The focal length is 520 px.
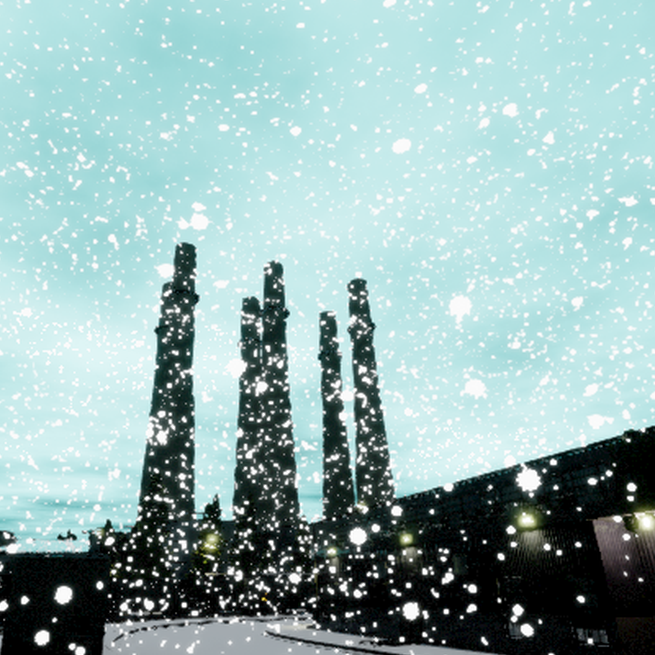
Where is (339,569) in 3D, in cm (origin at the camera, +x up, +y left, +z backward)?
(-1779, -75, -3639)

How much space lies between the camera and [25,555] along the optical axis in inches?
521

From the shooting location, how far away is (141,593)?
2199 inches

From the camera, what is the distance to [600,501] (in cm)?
2083

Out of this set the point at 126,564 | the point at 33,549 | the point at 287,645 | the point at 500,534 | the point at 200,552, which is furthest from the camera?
the point at 200,552

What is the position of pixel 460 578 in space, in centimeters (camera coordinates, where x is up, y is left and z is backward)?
(-1289, -654, -2605)

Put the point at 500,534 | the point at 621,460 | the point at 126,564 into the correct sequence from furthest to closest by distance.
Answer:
the point at 126,564
the point at 500,534
the point at 621,460

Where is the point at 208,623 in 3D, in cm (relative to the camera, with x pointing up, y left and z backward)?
(-3044, 1213, -4879)

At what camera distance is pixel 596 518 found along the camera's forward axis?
2018cm

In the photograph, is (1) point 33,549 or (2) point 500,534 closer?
(2) point 500,534

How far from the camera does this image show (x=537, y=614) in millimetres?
21902

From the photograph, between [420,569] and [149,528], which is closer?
[420,569]

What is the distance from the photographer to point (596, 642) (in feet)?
64.7

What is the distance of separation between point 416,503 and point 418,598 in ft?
17.0

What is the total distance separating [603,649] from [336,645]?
1327 cm

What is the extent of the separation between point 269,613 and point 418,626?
43114 mm

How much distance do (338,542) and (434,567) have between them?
37.2ft

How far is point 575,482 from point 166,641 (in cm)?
2501

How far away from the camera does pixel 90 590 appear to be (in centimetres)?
1356

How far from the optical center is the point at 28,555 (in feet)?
43.6

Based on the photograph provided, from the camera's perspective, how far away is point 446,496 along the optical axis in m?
28.2

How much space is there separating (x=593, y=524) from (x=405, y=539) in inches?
473

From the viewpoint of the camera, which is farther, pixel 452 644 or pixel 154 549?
pixel 154 549
